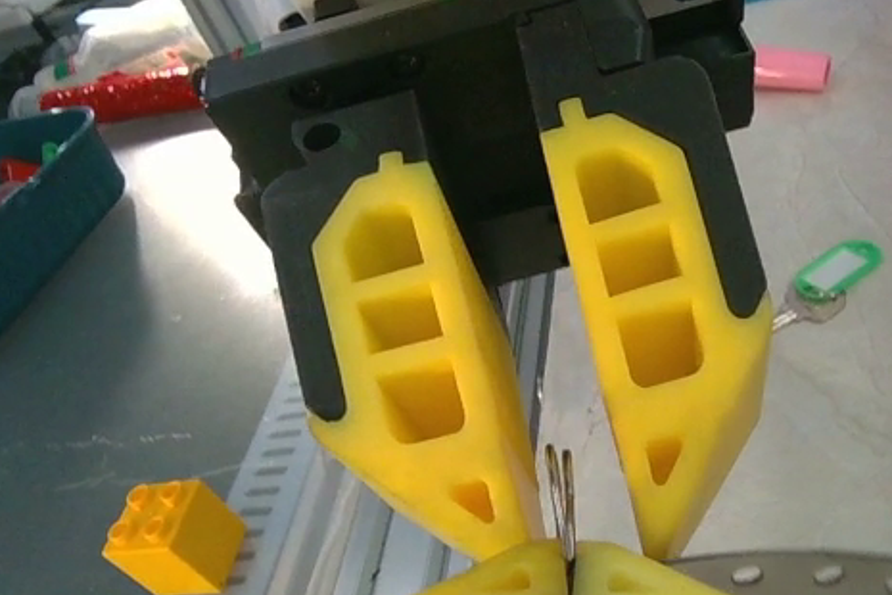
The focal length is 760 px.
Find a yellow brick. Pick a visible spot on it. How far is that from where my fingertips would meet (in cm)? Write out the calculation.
Where the fingertips would meet: pixel (569, 584), depth ~ 9.3 cm
Yellow brick: pixel (175, 538), depth ~ 29.3 cm
Forward = object depth - fingertip depth = 29.3 - 9.3 = 20.0 cm
Right of the fingertips ~ -15.1 cm
Down from the fingertips ~ 5.8 cm
Total distance = sqrt(forward**2 + right**2 + down**2) = sqrt(20.0**2 + (-15.1)**2 + 5.8**2) = 25.7 cm
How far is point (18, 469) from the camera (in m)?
0.404
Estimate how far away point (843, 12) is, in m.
0.540
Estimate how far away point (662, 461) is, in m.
0.100
